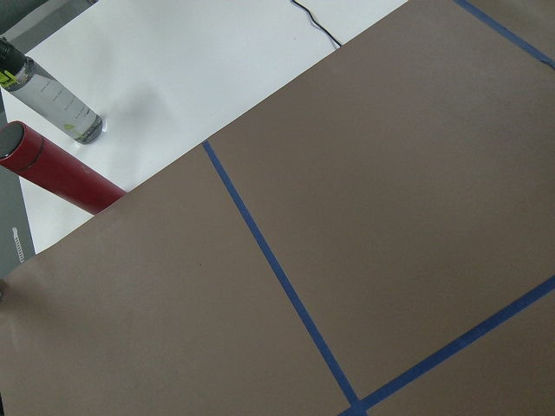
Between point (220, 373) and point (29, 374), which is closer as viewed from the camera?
point (220, 373)

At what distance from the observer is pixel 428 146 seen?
480 millimetres

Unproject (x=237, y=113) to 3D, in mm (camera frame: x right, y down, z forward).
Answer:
(-73, -175, 723)

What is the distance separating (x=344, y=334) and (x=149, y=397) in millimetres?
237

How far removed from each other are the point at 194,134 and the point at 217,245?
295 mm

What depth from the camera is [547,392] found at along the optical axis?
354 mm

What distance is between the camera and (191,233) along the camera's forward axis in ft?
1.754

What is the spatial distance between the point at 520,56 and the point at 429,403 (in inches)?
16.28

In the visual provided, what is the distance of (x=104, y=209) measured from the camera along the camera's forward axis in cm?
65.1

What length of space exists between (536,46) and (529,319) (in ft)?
1.082

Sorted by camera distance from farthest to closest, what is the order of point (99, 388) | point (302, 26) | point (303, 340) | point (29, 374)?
point (302, 26) → point (29, 374) → point (99, 388) → point (303, 340)

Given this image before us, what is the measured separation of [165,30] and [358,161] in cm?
61.3

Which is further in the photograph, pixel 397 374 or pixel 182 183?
pixel 182 183

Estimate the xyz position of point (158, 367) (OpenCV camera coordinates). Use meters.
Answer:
(-0.141, 0.185, 0.475)

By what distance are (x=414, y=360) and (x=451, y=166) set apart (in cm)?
21.8

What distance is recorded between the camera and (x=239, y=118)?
1.927ft

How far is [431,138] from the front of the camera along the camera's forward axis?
48.2 cm

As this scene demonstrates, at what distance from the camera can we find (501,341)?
0.380 metres

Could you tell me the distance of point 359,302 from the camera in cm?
43.3

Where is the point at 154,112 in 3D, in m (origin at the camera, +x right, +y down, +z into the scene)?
(-0.241, -0.192, 0.789)

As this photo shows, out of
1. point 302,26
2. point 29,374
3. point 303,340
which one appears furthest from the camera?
point 302,26

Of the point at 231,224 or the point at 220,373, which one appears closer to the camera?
the point at 220,373

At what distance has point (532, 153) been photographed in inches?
17.25
